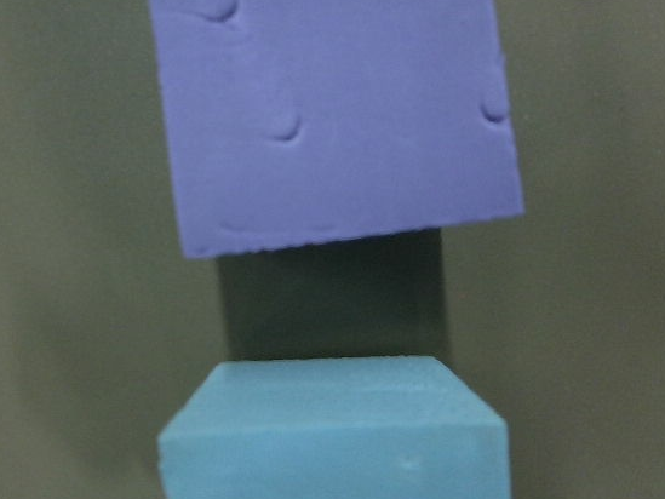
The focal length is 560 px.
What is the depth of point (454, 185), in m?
0.098
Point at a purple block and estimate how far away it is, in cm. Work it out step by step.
Pixel: (336, 101)
Endpoints: (163, 98), (502, 54)
Size in the image = √((502 − 163)² + (98 − 54)²) = 342 px
Physical size ≈ 6.0 cm
Distance from the camera = focal length × physical size / size in the image = 560 × 6.0 / 342 = 9.8 cm
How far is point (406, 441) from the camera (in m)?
0.096
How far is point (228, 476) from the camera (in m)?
0.096
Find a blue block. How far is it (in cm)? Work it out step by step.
Pixel: (387, 436)
Endpoints: (160, 436), (506, 436)
Size in the image = 506 − 160 = 346 px
Physical size ≈ 6.0 cm
Distance from the camera = focal length × physical size / size in the image = 560 × 6.0 / 346 = 9.7 cm
